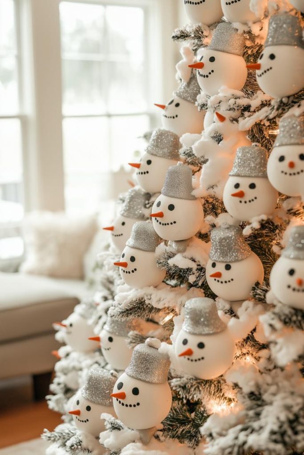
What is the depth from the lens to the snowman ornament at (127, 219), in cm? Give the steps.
Edges: (147, 193), (112, 244)
Real size parallel to the image plane ≈ 10.9 cm
Apparent size = √((147 - 112)² + (244 - 193)²) = 62 px
Focal length ≈ 970 px
Depth = focal length × real size / apparent size = 970 × 10.9 / 62 = 170.5 cm
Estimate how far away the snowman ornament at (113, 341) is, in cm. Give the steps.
Edges: (110, 317), (110, 368)
Real size parallel to the image plane ≈ 8.9 cm
Apparent size = 368 - 317 = 51 px
Depth = focal length × real size / apparent size = 970 × 8.9 / 51 = 169.3 cm
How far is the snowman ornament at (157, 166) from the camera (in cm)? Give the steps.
Edges: (173, 132), (140, 188)
Real size parallel to the image plane ≈ 10.8 cm
Apparent size = √((173 - 140)² + (188 - 132)²) = 65 px
Depth = focal length × real size / apparent size = 970 × 10.8 / 65 = 161.2 cm
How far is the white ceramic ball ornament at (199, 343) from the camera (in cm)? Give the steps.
Edges: (204, 297), (204, 379)
Real size parallel to the image plane ≈ 12.3 cm
Apparent size = 379 - 297 = 82 px
Depth = focal length × real size / apparent size = 970 × 12.3 / 82 = 145.5 cm
